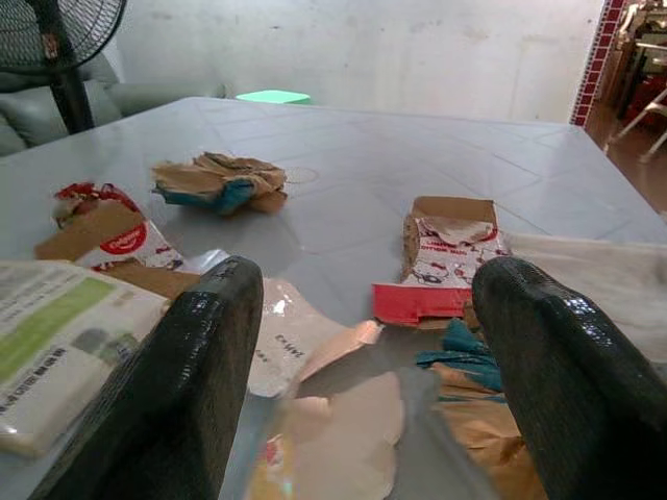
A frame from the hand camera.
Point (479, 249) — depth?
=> 335 mm
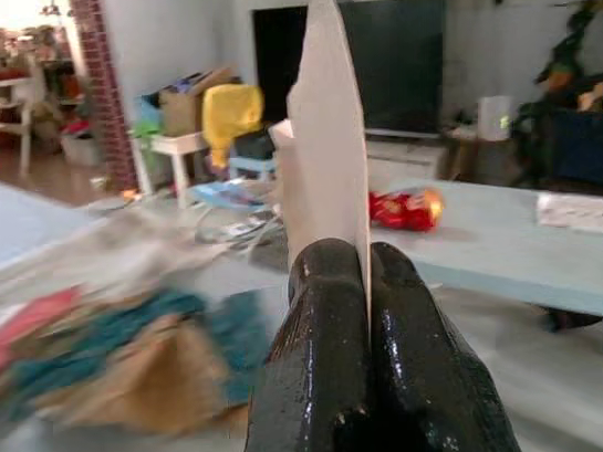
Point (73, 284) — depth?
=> 408 mm
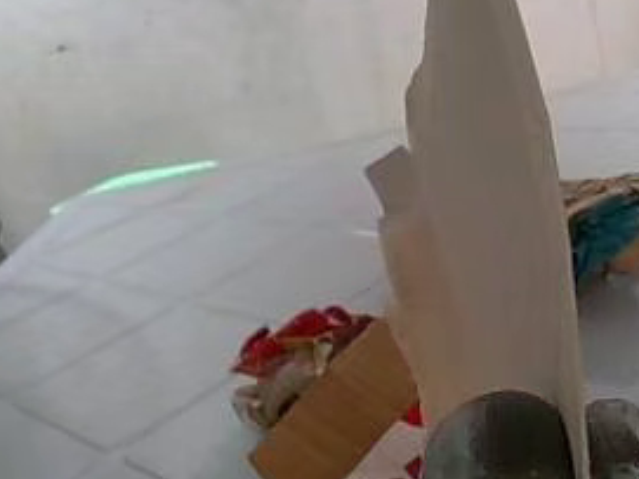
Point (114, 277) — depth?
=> 632 mm
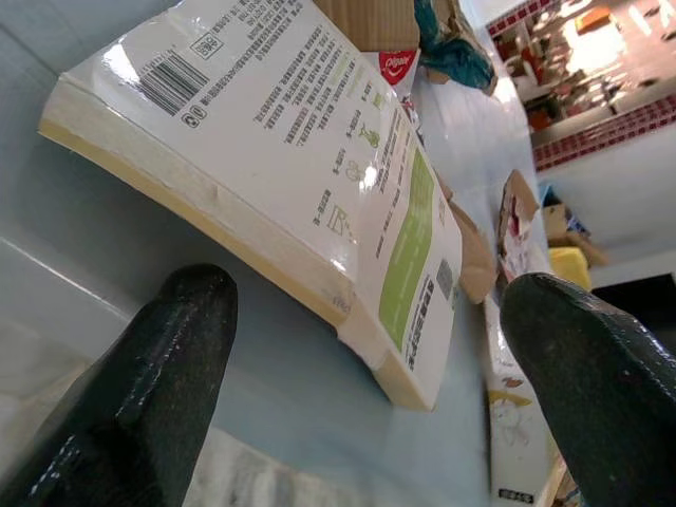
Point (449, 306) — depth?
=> 173 mm
